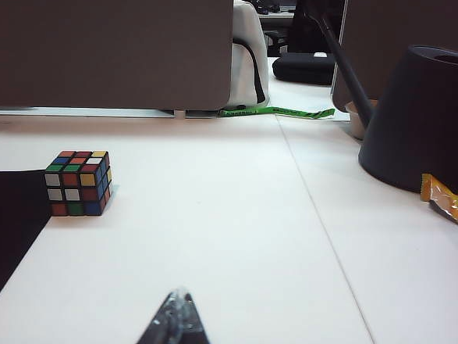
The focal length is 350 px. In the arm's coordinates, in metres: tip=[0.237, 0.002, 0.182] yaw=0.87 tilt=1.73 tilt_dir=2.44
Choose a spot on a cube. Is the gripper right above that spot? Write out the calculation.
Cube: at (79, 184)
Spot straight below the gripper: below the image
Gap right in the image ≈ -0.145 m
Gap up in the image ≈ 0.278 m
Image right, in the arm's axes = (cos(yaw), sin(yaw)) = (cos(0.87), sin(0.87)) = (0.645, 0.764)
Image up, in the arm's axes = (-sin(yaw), cos(yaw)) = (-0.764, 0.645)
Move = gap right · image right + gap up · image up = -0.145 · (0.645, 0.764) + 0.278 · (-0.764, 0.645) = (-0.306, 0.069) m
Target = tip + move = (0.237, 0.002) + (-0.306, 0.069) = (-0.069, 0.071) m
Length of the move = √((-0.306)² + 0.069²) = 0.314 m
Lined up (within 0.02 m)? 0.314 ≥ 0.02, so no
